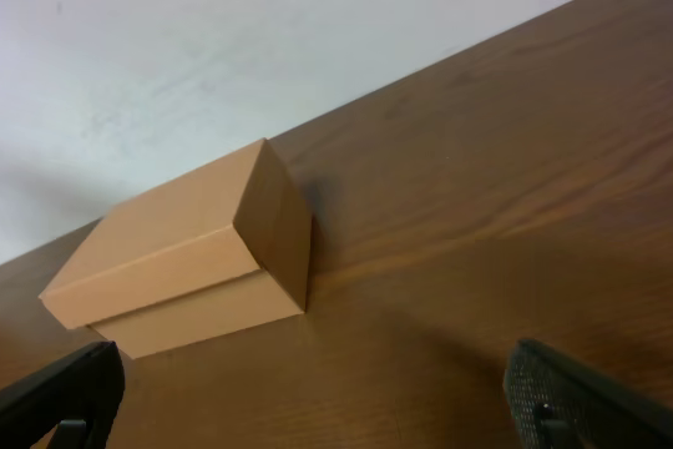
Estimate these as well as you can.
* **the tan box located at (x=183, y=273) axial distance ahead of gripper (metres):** 0.180
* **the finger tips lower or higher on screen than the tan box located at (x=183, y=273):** lower
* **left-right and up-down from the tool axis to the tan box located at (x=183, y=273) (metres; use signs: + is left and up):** (0.094, -0.085)
